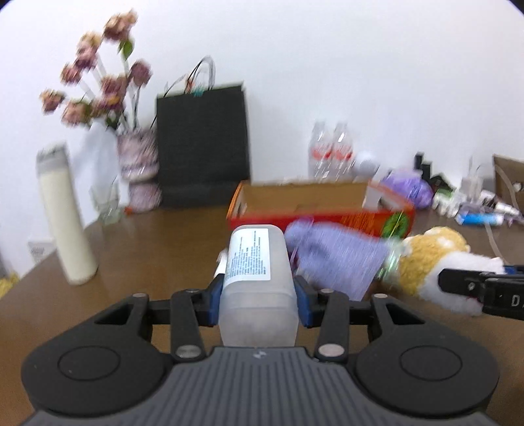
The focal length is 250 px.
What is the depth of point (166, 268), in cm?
37.6
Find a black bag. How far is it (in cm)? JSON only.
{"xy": [200, 132], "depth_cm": 59.5}
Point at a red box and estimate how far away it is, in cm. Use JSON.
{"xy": [364, 200], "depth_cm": 60.1}
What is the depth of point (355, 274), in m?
0.266
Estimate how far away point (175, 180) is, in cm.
64.0
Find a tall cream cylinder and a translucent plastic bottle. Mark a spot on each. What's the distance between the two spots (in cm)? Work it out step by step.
Tall cream cylinder: pixel (75, 255), depth ≈ 31.3 cm
Translucent plastic bottle: pixel (259, 312), depth ≈ 10.9 cm
Offset across the image ≈ 30.3 cm
Depth offset = 31.3 - 10.9 = 20.4 cm
Straight-line distance = √(offset across the image² + depth offset²) = √(30.3² + 20.4²) = 36.5 cm
